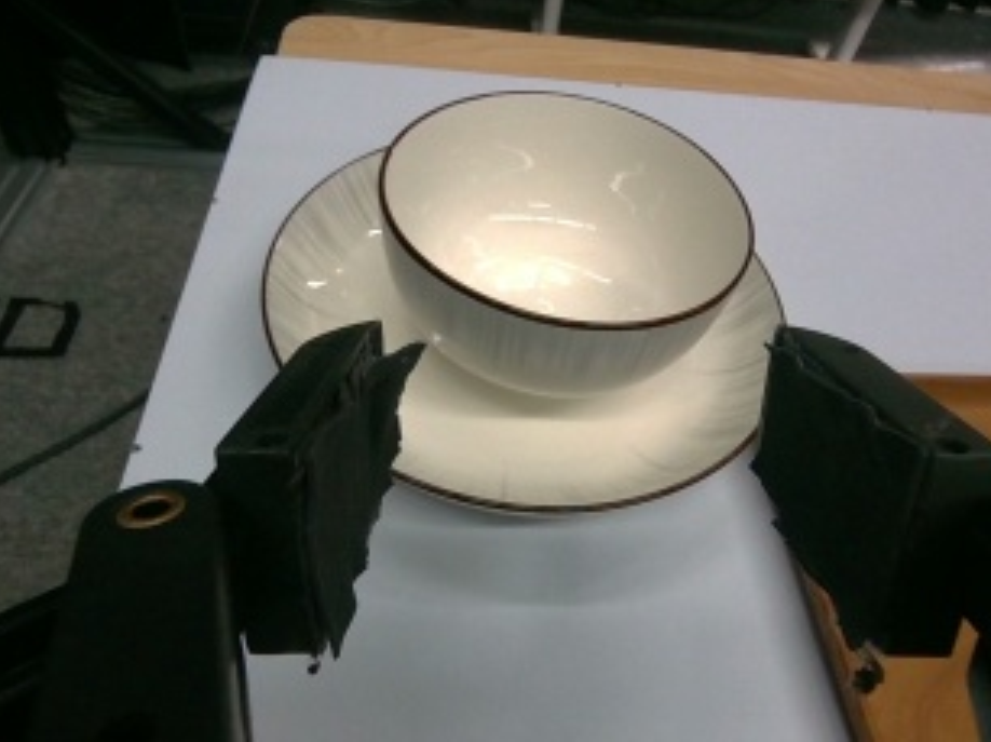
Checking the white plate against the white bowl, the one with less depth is the white plate.
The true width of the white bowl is 11.0 cm.
